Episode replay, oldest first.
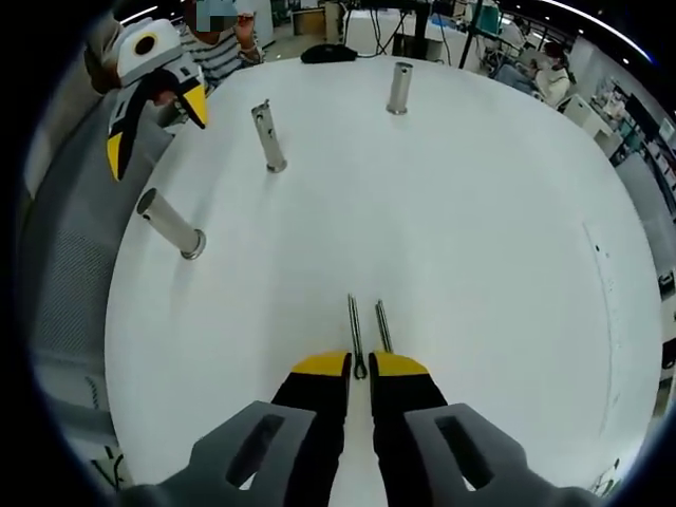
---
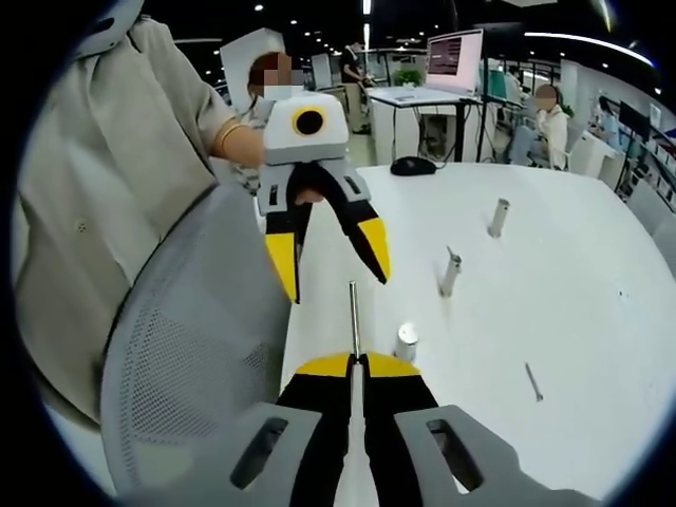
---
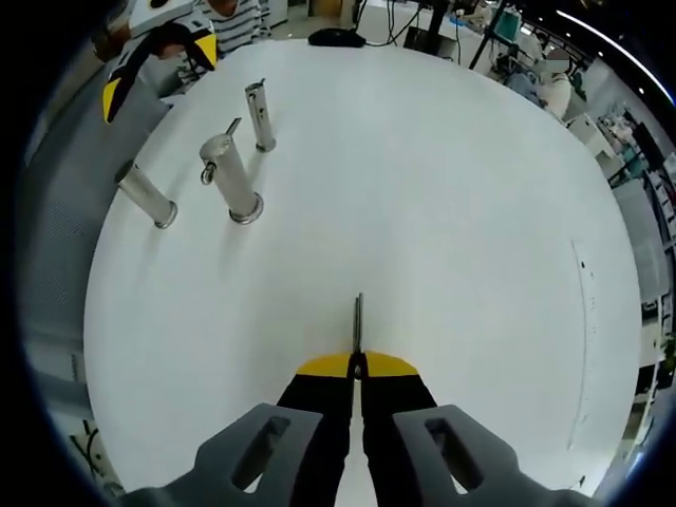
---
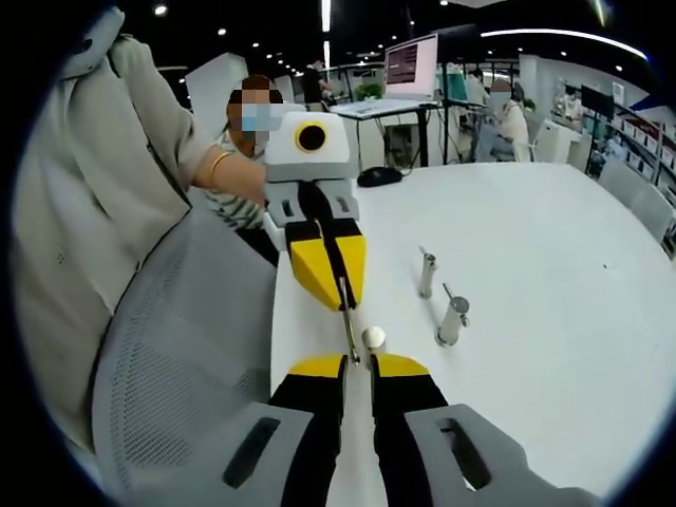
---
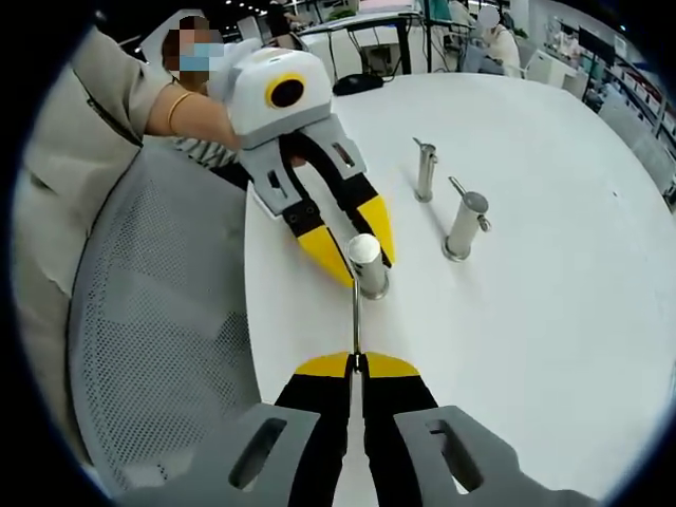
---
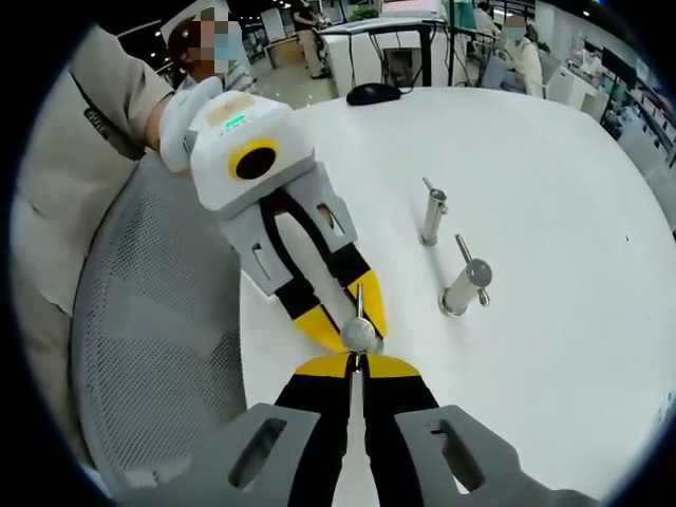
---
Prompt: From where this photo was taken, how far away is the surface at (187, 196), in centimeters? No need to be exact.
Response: 21 cm

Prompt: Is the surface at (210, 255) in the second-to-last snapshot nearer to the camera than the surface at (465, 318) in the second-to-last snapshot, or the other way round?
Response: the surface at (465, 318) in the second-to-last snapshot

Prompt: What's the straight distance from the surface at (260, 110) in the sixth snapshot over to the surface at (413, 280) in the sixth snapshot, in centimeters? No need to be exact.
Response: 17 cm

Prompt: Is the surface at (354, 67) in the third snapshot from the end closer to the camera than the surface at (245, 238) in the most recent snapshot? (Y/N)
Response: N

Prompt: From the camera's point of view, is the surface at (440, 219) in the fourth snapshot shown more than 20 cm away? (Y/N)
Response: Y

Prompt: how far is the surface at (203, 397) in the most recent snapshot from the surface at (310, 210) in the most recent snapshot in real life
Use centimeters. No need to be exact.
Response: 24 cm

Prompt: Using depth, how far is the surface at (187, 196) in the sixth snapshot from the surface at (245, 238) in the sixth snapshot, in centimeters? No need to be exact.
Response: 16 cm

